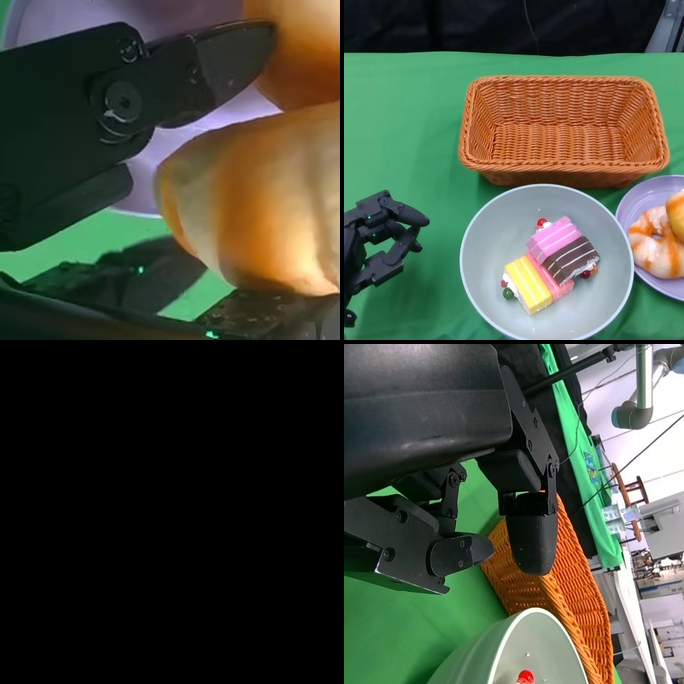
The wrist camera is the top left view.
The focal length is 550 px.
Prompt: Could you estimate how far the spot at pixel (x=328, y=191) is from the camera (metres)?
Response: 0.100m.

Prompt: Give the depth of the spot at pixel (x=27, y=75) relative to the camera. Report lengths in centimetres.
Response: 10.4cm.

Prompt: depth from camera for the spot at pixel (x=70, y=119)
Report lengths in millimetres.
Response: 111mm.

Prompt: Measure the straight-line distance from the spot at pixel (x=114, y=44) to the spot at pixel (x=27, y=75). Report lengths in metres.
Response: 0.020m.

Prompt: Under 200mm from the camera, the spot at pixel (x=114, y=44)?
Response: Yep.

